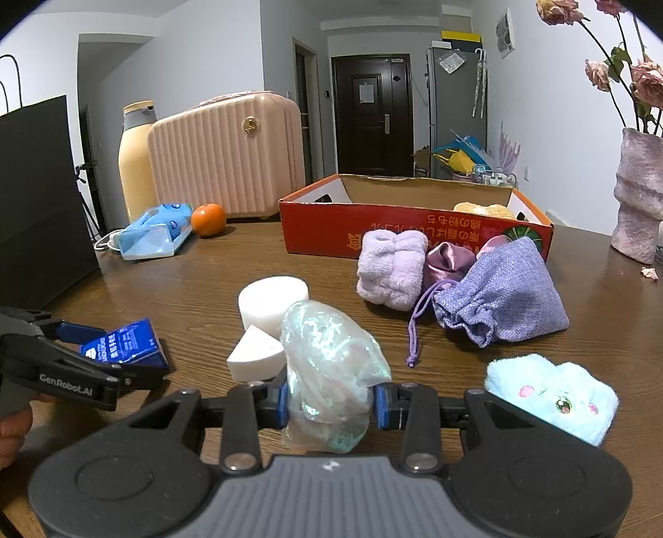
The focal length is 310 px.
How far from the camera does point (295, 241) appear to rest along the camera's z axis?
38.6 centimetres

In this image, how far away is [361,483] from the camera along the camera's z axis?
51 mm

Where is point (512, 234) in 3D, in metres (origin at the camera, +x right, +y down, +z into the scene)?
(0.192, -0.068, 0.285)

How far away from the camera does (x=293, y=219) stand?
36.8cm

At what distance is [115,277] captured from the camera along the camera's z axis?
1.278ft

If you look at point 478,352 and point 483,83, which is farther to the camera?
point 483,83

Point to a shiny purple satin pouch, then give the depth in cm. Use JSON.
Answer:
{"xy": [450, 259], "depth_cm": 23.9}

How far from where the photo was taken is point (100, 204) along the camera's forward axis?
10.488 ft

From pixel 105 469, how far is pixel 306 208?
34.2 centimetres

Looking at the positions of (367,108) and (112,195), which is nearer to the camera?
(112,195)

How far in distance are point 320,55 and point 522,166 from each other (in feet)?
11.09

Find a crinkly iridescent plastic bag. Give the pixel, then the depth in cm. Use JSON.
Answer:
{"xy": [332, 364], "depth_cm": 10.8}

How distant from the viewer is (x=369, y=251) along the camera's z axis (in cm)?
24.5

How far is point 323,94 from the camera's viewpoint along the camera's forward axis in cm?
363.0

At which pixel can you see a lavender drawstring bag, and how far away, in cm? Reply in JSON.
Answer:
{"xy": [504, 290], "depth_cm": 20.4}

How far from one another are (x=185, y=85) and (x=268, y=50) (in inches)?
36.06

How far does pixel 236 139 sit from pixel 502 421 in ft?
1.76

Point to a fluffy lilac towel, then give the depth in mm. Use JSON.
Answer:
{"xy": [392, 269], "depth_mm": 241}

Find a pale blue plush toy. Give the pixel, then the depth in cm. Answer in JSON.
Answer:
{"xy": [553, 399], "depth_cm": 12.3}

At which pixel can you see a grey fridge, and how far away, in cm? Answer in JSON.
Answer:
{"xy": [456, 112], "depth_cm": 231.4}

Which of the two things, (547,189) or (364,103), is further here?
(364,103)

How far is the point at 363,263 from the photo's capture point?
243 mm

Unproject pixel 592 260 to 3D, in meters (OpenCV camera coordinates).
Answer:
(0.409, -0.061, 0.354)
